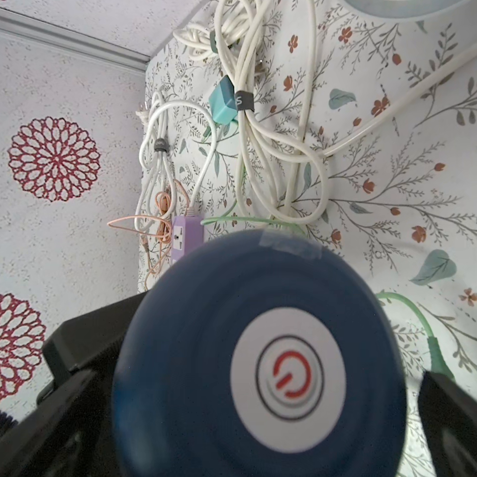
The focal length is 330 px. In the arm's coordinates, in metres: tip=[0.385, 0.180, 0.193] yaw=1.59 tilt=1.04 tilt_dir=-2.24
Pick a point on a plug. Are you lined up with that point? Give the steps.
Plug: at (188, 228)
Where the gripper would land if lowered straight down: (263, 394)
Gap right in the picture ≈ -0.388 m
Gap up in the picture ≈ 0.065 m
Picture right, in the arm's axes = (cos(yaw), sin(yaw)) = (cos(1.59), sin(1.59)) = (-0.019, 1.000)
Picture up, in the arm's axes = (-sin(yaw), cos(yaw)) = (-1.000, -0.019)
Move = gap right × picture right + gap up × picture up = -0.388 × (-0.019, 1.000) + 0.065 × (-1.000, -0.019) = (-0.058, -0.389) m
Goal = tip + move = (0.385, 0.180) + (-0.058, -0.389) = (0.327, -0.209) m
Length of the move = √((-0.058)² + (-0.389)²) = 0.393 m
Lined up (within 0.02 m)? 0.393 ≥ 0.02, so no
